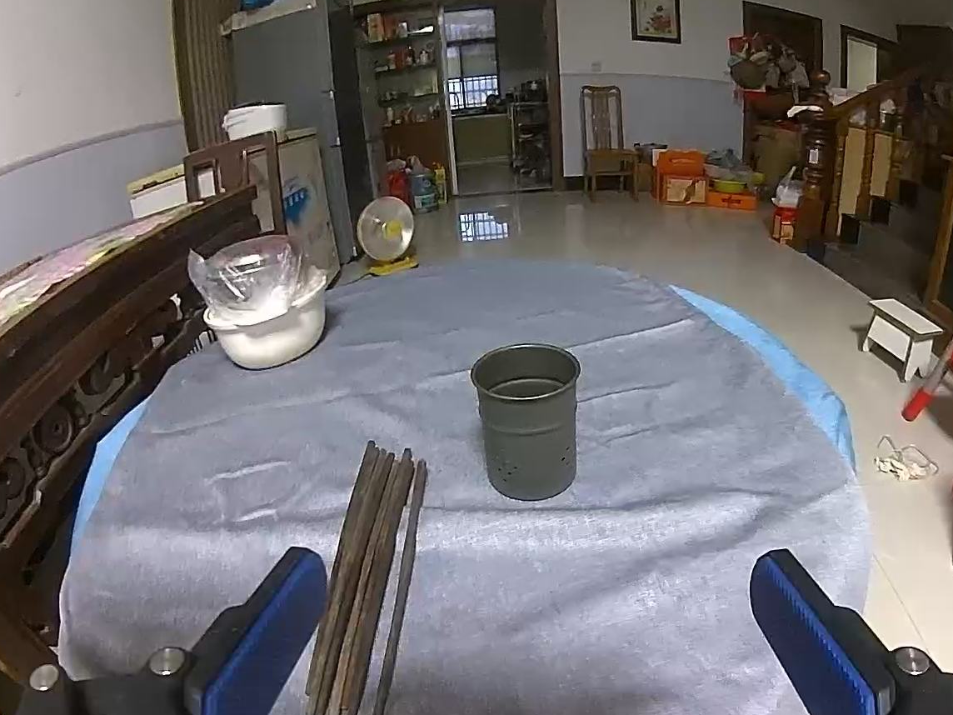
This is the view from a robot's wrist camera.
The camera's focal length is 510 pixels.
<question>With an aperture of 0.04 m, is the gripper wide enough for the grey cylindrical utensil holder at (527, 382)?</question>
<answer>no</answer>
<question>Would you say the grey cloth at (588, 676) is farther from the viewer than the grey cylindrical utensil holder at (527, 382), or closer to the viewer?</question>
<answer>closer</answer>
<question>Please state whether the grey cloth at (588, 676) is down or up from the grey cylindrical utensil holder at (527, 382) in the image frame.</question>
<answer>down</answer>
